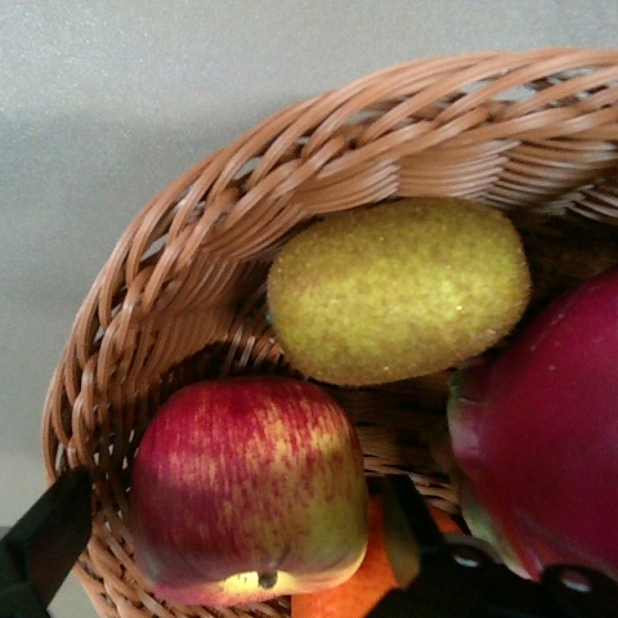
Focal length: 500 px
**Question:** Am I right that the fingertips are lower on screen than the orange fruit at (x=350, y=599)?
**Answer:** no

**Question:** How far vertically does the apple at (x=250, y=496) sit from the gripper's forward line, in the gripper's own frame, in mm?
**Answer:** up 20

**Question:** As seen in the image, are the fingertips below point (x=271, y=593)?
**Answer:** no

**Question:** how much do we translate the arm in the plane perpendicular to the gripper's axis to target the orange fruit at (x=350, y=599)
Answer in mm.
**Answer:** right 35 and down 24

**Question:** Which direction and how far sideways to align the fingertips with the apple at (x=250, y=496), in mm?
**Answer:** right 5

